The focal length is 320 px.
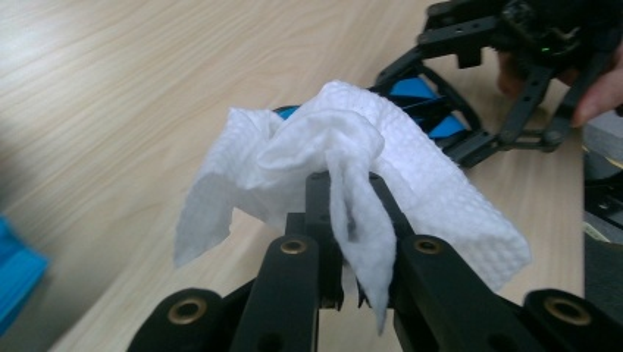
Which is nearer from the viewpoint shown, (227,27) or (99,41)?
(99,41)

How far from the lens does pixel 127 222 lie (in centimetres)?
16.3

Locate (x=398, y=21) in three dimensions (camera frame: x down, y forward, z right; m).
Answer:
(-0.154, 0.315, 0.087)

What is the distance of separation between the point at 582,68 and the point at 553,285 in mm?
128

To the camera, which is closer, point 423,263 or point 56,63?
point 423,263

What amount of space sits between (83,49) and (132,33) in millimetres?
36

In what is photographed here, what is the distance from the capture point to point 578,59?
0.18 m

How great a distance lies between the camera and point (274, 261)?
6.3cm

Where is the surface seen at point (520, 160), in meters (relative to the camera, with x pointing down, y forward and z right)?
(-0.012, 0.244, 0.161)

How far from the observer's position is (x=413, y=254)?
65 millimetres

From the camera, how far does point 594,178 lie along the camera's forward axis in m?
1.15

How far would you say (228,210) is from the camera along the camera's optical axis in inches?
4.32

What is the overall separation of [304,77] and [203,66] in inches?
2.94

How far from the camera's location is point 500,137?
192mm

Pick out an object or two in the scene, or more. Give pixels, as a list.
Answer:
- crumpled white wet wipe (344, 159)

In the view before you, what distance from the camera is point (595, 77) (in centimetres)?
17.1

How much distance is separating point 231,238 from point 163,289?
39 millimetres

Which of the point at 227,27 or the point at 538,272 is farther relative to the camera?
the point at 227,27
